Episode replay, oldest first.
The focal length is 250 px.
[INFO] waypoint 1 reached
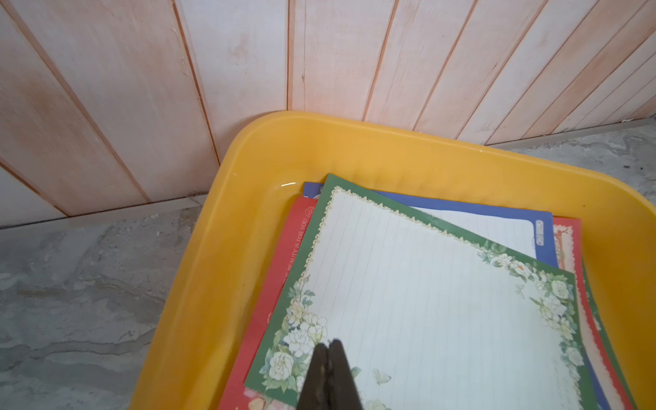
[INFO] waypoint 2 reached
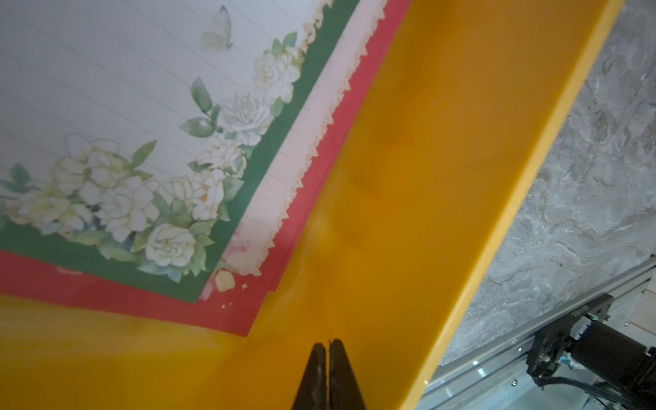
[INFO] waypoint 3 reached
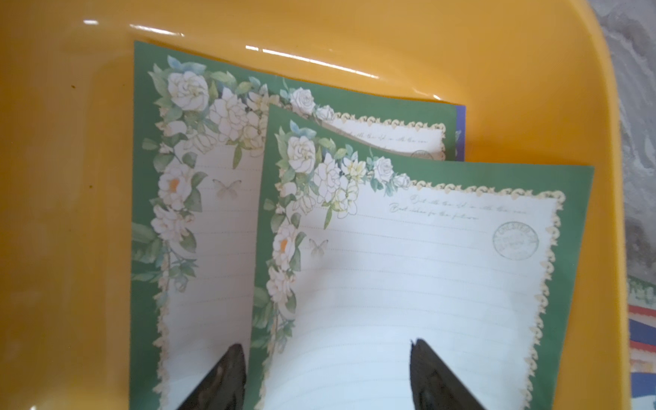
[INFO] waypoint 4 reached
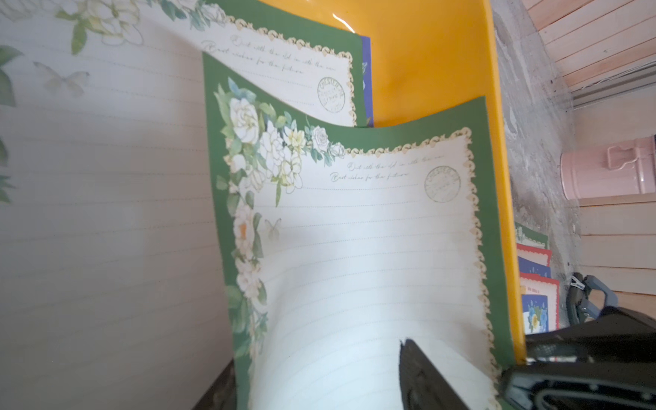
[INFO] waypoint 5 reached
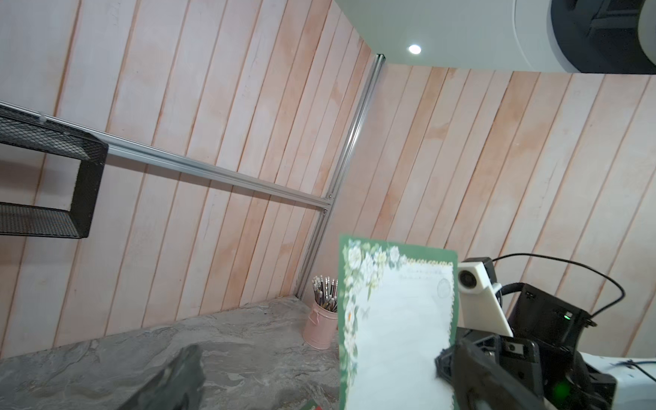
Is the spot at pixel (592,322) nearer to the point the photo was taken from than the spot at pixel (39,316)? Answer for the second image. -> no
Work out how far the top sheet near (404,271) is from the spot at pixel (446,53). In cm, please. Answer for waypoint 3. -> It comes to 10.9 cm.
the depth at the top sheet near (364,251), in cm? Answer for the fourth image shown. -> The top sheet near (364,251) sits about 14.1 cm away.
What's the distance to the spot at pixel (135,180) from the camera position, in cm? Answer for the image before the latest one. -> 8.7 cm from the camera.
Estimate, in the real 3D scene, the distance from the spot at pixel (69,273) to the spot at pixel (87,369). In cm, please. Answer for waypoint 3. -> Just about 3.5 cm.
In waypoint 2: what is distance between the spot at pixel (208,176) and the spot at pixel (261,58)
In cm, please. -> ~4.5 cm
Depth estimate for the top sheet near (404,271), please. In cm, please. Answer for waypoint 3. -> 13.5 cm, roughly.
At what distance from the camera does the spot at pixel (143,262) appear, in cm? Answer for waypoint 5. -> Close to 54.7 cm.
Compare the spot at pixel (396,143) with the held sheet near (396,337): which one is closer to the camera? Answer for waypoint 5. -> The held sheet near (396,337) is in front.
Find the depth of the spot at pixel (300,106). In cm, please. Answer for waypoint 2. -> That's 10.2 cm.
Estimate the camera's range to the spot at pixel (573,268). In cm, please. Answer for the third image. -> Looks like 11.4 cm.
